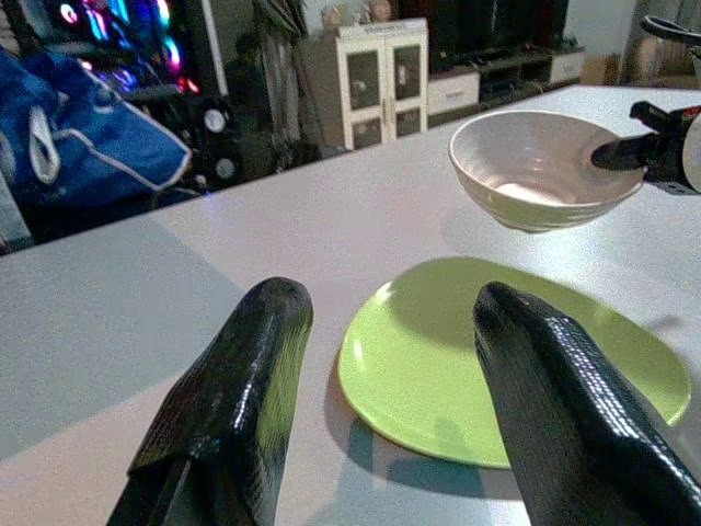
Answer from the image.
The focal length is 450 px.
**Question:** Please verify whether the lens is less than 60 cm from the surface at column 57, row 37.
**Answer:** no

